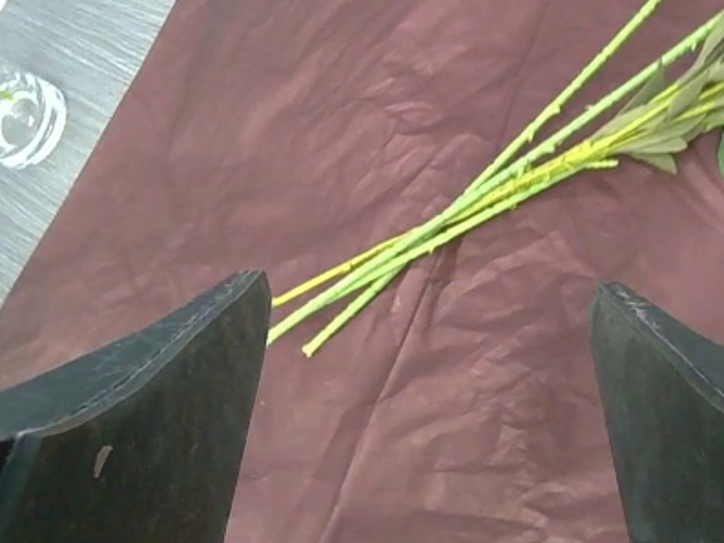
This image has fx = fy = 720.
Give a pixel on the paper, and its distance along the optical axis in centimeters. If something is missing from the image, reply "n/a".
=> (400,15), 40.5 cm
